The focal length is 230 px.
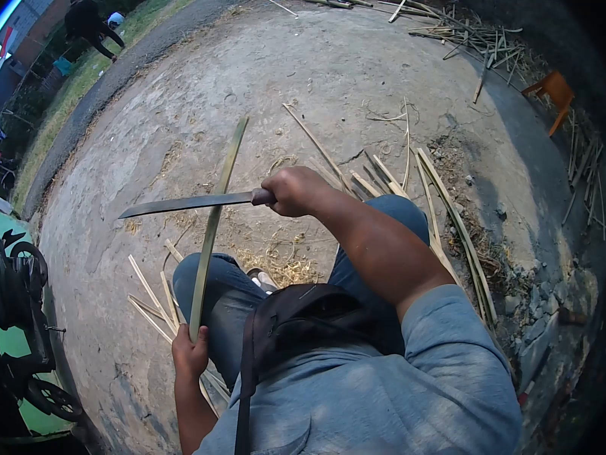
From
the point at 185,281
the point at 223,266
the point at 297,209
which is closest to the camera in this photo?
the point at 297,209

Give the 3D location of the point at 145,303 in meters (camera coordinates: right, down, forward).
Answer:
(-0.669, 0.326, 0.792)

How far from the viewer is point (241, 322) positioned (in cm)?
41.6

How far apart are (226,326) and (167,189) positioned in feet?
2.629

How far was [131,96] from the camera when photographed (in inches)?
50.41

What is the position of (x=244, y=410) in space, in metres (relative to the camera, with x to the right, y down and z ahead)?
(-0.065, 0.214, 0.204)

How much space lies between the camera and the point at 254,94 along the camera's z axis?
3.407ft

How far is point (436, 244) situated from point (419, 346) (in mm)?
609

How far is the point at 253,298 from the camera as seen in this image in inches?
18.03

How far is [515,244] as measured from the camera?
27.19 inches

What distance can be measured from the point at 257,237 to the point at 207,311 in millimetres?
455

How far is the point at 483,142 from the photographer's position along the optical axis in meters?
0.793

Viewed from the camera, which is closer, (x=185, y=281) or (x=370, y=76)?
(x=185, y=281)

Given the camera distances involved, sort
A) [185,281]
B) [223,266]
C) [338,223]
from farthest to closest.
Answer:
[223,266] → [185,281] → [338,223]

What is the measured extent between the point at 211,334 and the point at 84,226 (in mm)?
1287

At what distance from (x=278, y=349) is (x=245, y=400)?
0.282 feet

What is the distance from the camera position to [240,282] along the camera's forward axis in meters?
0.469

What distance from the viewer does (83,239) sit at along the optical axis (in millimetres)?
914

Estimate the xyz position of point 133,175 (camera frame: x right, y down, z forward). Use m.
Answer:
(-0.915, -0.291, 0.999)

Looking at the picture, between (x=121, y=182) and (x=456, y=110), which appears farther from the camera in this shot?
(x=121, y=182)

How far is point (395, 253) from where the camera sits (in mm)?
300

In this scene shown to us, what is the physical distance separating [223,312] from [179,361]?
5.41 inches
